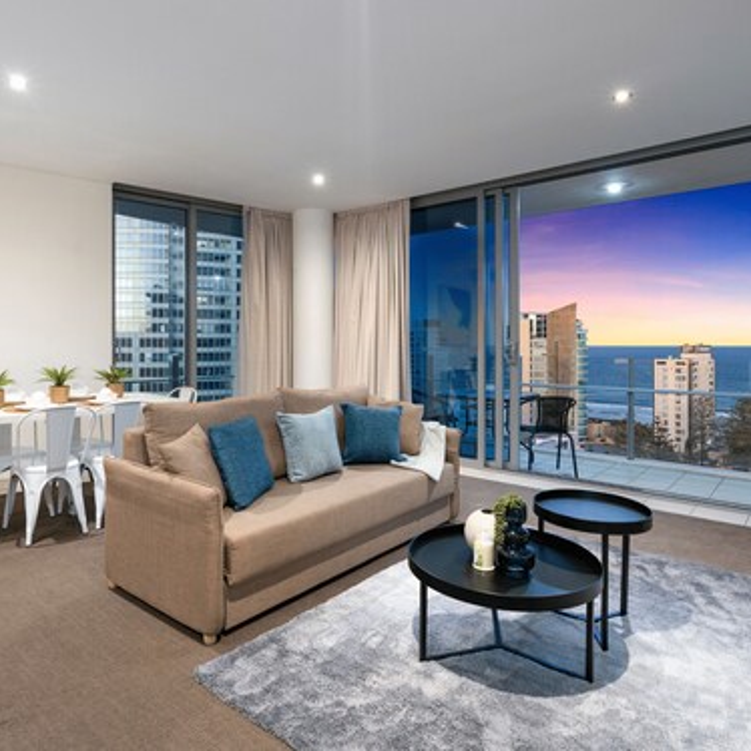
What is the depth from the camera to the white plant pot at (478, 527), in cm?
218.8
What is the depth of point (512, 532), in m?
2.110
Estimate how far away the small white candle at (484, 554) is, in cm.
213.5
